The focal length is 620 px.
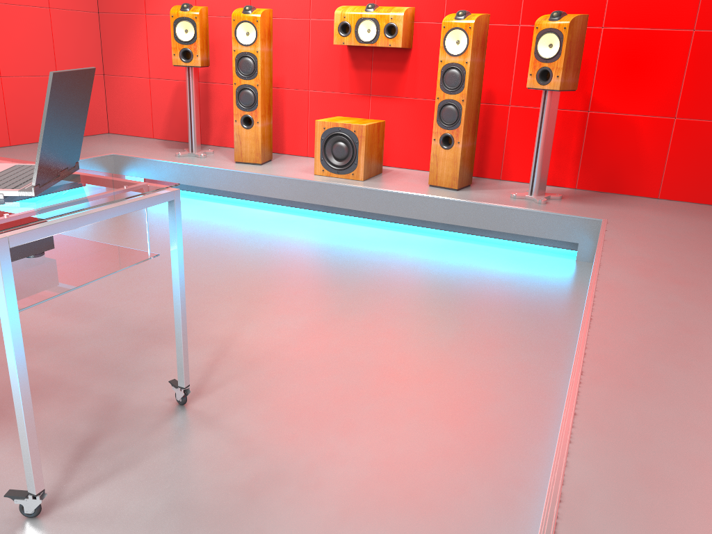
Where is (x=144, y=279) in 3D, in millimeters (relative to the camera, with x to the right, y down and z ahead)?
(-984, 57, 2875)

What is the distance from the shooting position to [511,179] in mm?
4236

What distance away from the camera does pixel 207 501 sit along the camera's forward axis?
150 cm

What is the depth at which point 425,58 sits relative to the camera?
4.23 metres

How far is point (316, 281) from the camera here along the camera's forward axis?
2.95 meters

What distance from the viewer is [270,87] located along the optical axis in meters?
4.36

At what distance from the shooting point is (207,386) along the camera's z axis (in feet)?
6.56

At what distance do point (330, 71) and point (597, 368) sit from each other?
11.2 feet

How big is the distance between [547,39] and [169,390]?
2755mm

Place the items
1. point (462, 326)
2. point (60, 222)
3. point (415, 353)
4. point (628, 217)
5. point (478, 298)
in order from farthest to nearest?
point (628, 217) → point (478, 298) → point (462, 326) → point (415, 353) → point (60, 222)

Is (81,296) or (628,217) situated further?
(628,217)

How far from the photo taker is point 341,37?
4184mm

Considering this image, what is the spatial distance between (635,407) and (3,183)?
1632 mm

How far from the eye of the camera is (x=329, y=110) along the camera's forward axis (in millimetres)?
4620

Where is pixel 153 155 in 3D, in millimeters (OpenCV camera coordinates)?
(-1500, -826, 4564)

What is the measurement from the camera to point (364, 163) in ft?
13.1

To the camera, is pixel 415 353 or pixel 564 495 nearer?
pixel 564 495

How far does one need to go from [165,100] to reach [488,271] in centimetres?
334

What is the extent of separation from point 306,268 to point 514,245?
1.33 metres

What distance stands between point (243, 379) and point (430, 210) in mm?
1970

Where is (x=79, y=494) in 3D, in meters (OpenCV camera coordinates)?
(-0.67, 0.55, 1.50)

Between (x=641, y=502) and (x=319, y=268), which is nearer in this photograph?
(x=641, y=502)

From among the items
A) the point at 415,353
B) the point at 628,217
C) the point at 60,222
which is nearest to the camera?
the point at 60,222
